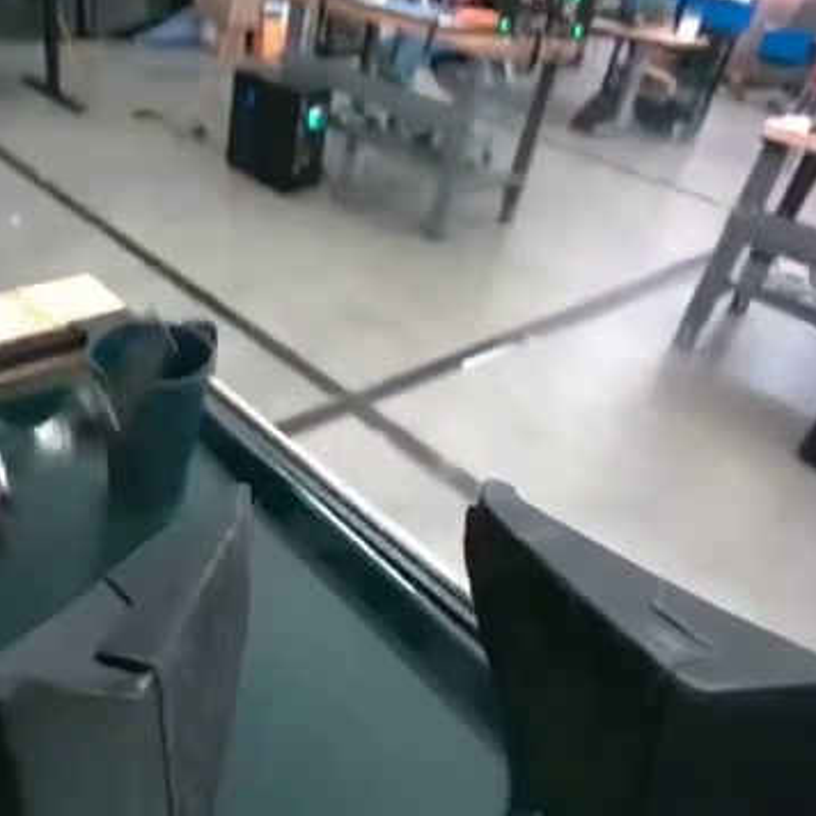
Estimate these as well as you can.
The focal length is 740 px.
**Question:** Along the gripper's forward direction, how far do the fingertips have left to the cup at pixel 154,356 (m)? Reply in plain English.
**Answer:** The fingertips would draw even with the cup at pixel 154,356 after a forward move of 0.398 m.

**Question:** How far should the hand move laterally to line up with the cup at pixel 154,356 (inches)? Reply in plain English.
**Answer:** To line the gripper up with the cup at pixel 154,356, it needs to move 4.5 in to the left.

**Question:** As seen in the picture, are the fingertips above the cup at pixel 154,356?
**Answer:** No.

